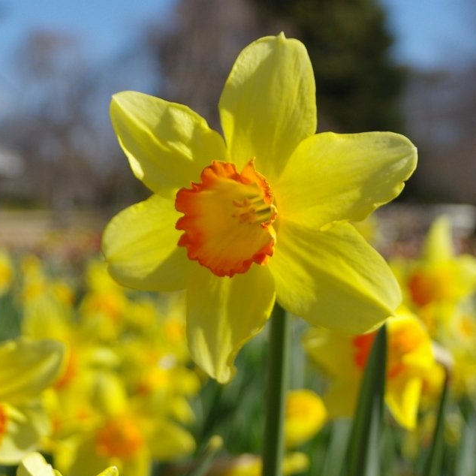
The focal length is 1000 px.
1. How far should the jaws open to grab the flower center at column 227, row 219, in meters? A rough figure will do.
0.03 meters.
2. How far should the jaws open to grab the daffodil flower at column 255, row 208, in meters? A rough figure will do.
0.09 meters.
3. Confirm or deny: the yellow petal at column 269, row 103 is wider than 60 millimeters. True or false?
False.
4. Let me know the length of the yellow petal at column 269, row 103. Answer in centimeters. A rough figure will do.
4 centimeters.
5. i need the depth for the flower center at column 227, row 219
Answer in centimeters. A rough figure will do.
28 centimeters.
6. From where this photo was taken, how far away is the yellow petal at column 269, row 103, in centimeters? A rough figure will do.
27 centimeters.
